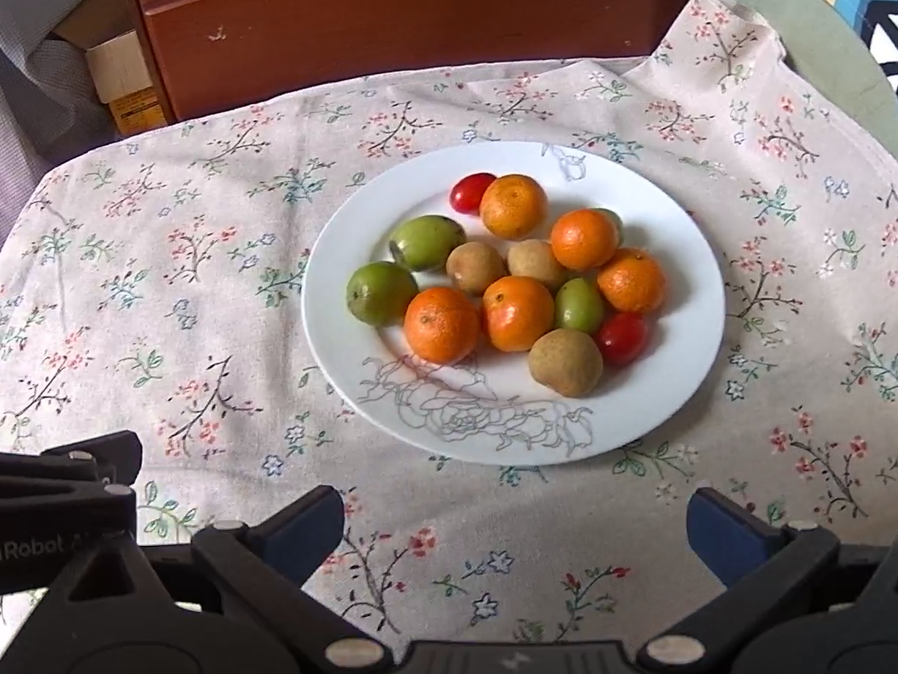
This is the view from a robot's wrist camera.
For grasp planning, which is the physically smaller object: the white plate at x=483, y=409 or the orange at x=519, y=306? the orange
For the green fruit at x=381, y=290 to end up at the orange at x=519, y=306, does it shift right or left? right
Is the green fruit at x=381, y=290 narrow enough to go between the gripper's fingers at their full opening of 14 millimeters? no
